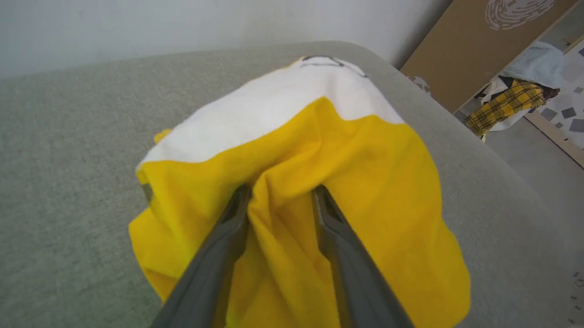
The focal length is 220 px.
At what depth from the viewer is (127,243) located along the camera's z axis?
4.67 inches

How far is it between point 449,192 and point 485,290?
0.091 m

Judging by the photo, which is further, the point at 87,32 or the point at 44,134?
the point at 87,32

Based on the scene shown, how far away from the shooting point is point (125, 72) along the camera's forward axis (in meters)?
0.210

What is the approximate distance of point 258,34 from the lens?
1.286 feet

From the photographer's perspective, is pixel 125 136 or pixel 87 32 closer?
pixel 125 136

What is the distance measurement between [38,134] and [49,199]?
5.7 centimetres

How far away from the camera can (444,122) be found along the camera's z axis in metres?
0.344

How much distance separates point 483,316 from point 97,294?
0.249 metres

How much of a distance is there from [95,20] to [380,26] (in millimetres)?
563

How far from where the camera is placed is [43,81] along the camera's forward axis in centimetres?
17.6

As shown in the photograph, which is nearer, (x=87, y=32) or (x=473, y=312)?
(x=473, y=312)

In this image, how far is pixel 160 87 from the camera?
207 millimetres

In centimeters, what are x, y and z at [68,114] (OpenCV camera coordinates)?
(-16.3, -3.2, 16.0)

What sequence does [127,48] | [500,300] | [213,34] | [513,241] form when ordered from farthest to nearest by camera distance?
[213,34], [127,48], [513,241], [500,300]

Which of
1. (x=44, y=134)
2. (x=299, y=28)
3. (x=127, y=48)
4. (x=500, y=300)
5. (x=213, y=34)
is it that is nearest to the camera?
(x=44, y=134)

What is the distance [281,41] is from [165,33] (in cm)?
20.0

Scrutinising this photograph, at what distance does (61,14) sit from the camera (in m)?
0.235

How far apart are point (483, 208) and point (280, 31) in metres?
0.404

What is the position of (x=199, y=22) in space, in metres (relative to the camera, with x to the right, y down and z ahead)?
(-0.133, -0.197, 0.324)

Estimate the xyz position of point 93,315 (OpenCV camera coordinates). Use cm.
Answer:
(-8.8, 7.1, 9.6)

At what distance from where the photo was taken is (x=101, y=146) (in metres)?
0.150

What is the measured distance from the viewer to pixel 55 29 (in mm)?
241
